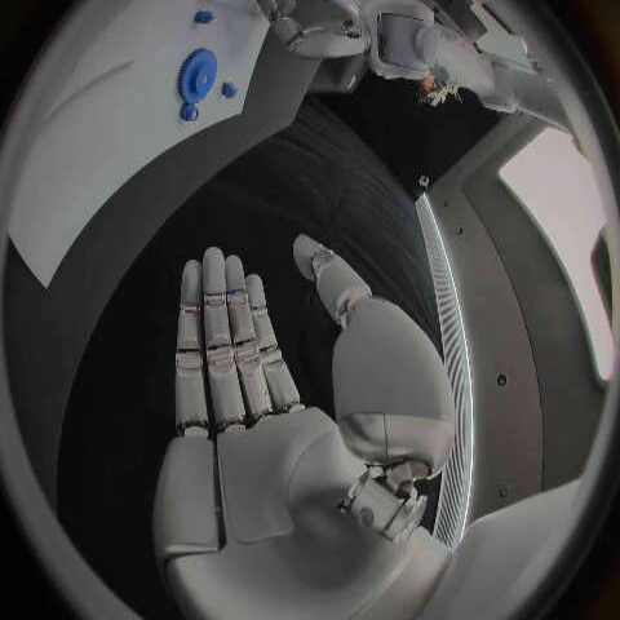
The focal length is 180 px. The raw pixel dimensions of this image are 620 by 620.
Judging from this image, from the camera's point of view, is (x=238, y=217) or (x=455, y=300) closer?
(x=238, y=217)

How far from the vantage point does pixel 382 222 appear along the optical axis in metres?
1.357

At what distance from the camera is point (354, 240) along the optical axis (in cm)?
103.0

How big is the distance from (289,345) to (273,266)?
10.30 inches

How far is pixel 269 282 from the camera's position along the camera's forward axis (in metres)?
0.655

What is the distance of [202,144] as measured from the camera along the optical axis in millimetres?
224

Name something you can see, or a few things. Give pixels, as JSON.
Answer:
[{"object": "gear", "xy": [196, 76]}, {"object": "board", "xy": [103, 144]}]

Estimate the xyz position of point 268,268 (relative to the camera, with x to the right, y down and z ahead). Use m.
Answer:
(-0.147, -0.133, 0.673)

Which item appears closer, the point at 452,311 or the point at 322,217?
the point at 322,217

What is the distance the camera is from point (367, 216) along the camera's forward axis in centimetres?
123.7

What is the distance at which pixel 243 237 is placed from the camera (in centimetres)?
65.9

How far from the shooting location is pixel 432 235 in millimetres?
1962

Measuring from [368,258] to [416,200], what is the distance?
2603mm

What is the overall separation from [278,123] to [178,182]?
1.449 feet

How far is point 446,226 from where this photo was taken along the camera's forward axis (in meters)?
1.848

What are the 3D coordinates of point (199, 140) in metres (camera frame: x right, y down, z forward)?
(-0.181, -0.233, 0.211)

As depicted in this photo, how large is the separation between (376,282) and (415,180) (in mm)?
2745

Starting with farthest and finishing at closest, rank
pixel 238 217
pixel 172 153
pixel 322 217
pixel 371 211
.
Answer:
pixel 371 211 → pixel 322 217 → pixel 238 217 → pixel 172 153
